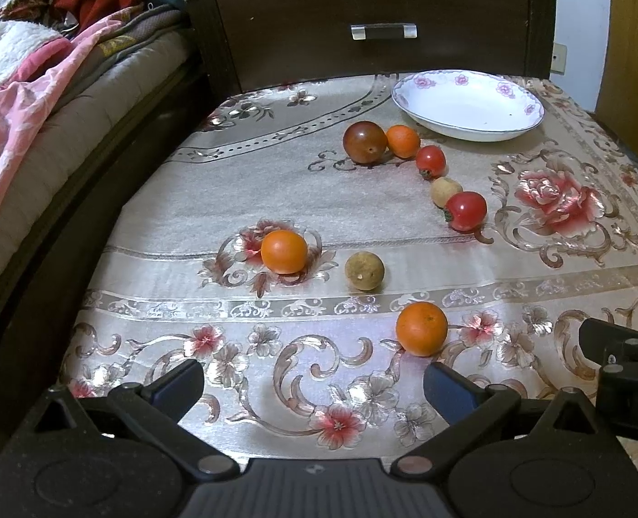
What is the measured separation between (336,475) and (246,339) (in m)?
0.165

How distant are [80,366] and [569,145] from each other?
0.528m

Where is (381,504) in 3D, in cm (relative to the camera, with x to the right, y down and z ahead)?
(1.1, 4.2, 4.6)

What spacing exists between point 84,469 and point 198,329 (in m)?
0.179

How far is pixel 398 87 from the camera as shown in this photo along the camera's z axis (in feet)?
1.212

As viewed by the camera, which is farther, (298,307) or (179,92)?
(179,92)

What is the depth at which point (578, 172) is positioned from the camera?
26.9 cm

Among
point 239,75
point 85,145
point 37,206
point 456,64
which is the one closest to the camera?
point 37,206

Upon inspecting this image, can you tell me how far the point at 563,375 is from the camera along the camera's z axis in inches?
6.22

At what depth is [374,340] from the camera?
0.660 feet

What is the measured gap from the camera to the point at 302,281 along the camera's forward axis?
23.8cm

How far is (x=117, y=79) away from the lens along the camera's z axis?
283 mm

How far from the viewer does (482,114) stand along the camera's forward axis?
349 millimetres

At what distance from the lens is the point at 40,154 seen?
0.196m

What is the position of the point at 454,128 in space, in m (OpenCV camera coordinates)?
(0.129, -0.127, 0.289)

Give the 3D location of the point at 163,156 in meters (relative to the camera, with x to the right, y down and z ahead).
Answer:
(-0.189, -0.129, 0.372)

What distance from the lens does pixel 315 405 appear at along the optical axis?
17.8cm

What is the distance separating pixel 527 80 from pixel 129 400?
591 mm

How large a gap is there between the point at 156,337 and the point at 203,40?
0.438 metres

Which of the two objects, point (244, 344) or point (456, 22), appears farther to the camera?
point (456, 22)

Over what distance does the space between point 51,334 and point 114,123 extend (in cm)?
22.6

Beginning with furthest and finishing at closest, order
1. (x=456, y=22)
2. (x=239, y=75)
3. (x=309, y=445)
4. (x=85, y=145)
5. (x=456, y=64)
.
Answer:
(x=239, y=75) > (x=456, y=64) > (x=456, y=22) > (x=85, y=145) > (x=309, y=445)

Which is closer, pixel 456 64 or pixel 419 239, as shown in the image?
pixel 419 239
